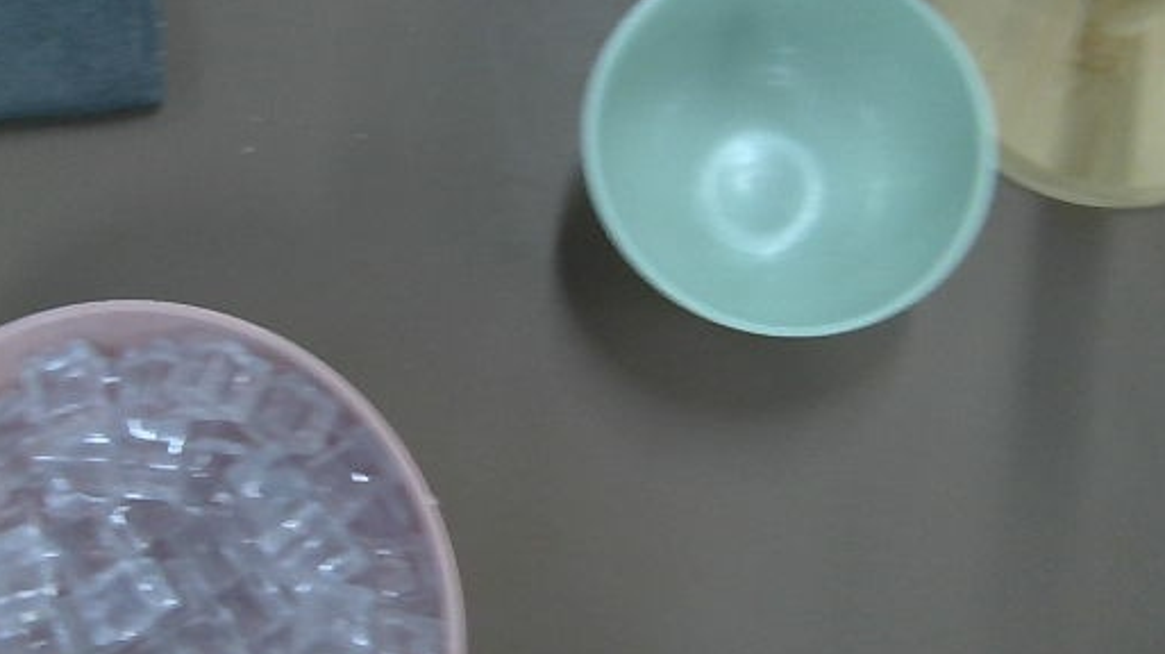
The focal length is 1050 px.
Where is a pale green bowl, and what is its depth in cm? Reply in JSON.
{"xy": [791, 121], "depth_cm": 40.0}
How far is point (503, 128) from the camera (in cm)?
41.6
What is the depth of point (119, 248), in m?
0.42
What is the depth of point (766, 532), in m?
0.39
